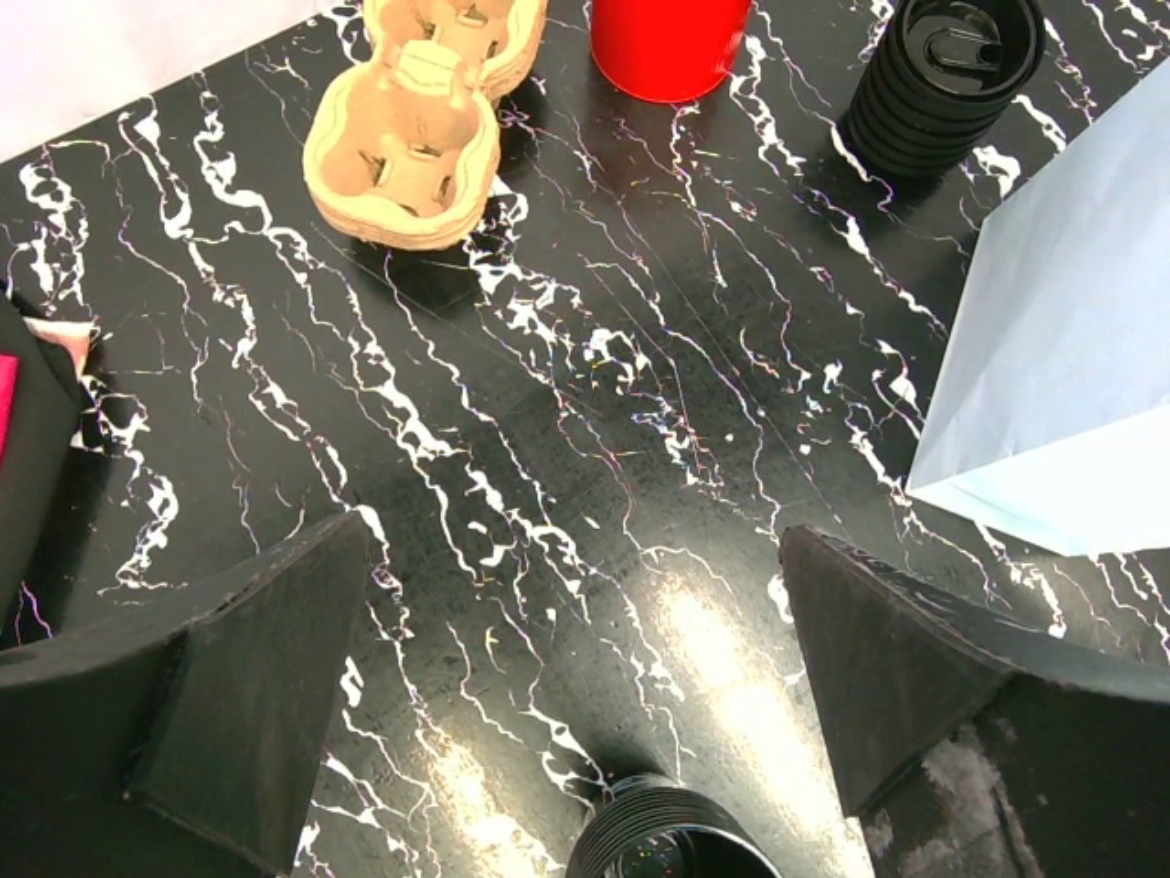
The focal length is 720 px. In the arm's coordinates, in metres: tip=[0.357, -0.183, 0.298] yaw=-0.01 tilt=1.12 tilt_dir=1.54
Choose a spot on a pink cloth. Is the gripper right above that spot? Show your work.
Pink cloth: at (10, 364)
Where the gripper would land: (558, 600)
Error right in the picture ~ -0.305 m
Error up in the picture ~ 0.120 m
Picture right, in the arm's axes = (cos(yaw), sin(yaw)) = (cos(-0.01), sin(-0.01)) = (1.000, -0.010)
Picture up, in the arm's axes = (-sin(yaw), cos(yaw)) = (0.010, 1.000)
Move = error right * picture right + error up * picture up = -0.305 * (1.000, -0.010) + 0.120 * (0.010, 1.000) = (-0.304, 0.123) m
Target = tip + move = (0.357, -0.183) + (-0.304, 0.123) = (0.053, -0.060) m
Distance to move = sqrt((-0.304)**2 + 0.123**2) = 0.328 m
Lined up (within 0.02 m)? 0.328 >= 0.02, so no
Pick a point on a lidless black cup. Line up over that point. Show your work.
Lidless black cup: at (953, 63)
Where the gripper would land: (558, 600)
Error right in the picture ~ 0.233 m
Error up in the picture ~ 0.317 m
Picture right, in the arm's axes = (cos(yaw), sin(yaw)) = (cos(-0.01), sin(-0.01)) = (1.000, -0.010)
Picture up, in the arm's axes = (-sin(yaw), cos(yaw)) = (0.010, 1.000)
Move = error right * picture right + error up * picture up = 0.233 * (1.000, -0.010) + 0.317 * (0.010, 1.000) = (0.236, 0.315) m
Target = tip + move = (0.357, -0.183) + (0.236, 0.315) = (0.593, 0.132) m
Distance to move = sqrt(0.236**2 + 0.315**2) = 0.394 m
Lined up already (within 0.02 m)? 0.394 >= 0.02, so no
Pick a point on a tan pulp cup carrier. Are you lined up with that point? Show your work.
Tan pulp cup carrier: at (404, 138)
Where the gripper would land: (558, 600)
Error right in the picture ~ -0.105 m
Error up in the picture ~ 0.285 m
Picture right, in the arm's axes = (cos(yaw), sin(yaw)) = (cos(-0.01), sin(-0.01)) = (1.000, -0.010)
Picture up, in the arm's axes = (-sin(yaw), cos(yaw)) = (0.010, 1.000)
Move = error right * picture right + error up * picture up = -0.105 * (1.000, -0.010) + 0.285 * (0.010, 1.000) = (-0.102, 0.286) m
Target = tip + move = (0.357, -0.183) + (-0.102, 0.286) = (0.255, 0.103) m
Distance to move = sqrt((-0.102)**2 + 0.286**2) = 0.304 m
Lined up (within 0.02 m)? 0.304 >= 0.02, so no
